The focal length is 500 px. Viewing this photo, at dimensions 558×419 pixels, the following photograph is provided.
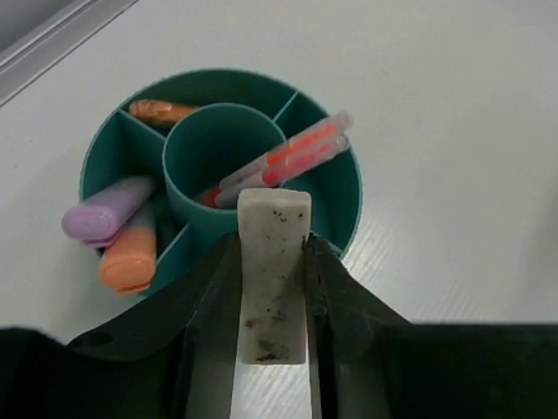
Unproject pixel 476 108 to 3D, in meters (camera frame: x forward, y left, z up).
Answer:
(0.428, -0.174, 0.089)

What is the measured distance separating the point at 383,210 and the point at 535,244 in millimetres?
122

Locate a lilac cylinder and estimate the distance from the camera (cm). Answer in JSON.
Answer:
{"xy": [105, 220], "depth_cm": 21.6}

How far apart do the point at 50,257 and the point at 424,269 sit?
0.257 m

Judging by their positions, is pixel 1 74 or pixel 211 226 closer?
pixel 211 226

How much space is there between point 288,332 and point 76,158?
271 millimetres

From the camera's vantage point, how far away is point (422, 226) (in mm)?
373

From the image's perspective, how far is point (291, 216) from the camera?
0.138 metres

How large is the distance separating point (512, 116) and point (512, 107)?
10 mm

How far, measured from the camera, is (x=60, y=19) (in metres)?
0.427

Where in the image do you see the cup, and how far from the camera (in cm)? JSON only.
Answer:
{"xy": [341, 199], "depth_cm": 29.0}

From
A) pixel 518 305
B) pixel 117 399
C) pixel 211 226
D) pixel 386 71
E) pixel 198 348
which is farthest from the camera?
pixel 386 71

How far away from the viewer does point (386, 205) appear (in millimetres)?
377

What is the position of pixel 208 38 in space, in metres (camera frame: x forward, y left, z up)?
(0.424, 0.061, 0.147)

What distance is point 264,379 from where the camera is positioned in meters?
0.314

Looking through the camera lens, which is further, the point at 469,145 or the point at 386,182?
the point at 469,145

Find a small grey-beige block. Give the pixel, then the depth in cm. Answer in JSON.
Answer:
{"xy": [273, 278], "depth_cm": 14.4}

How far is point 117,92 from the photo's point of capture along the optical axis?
39.1cm

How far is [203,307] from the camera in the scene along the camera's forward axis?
0.304 ft

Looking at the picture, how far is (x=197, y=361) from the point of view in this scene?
0.282 ft
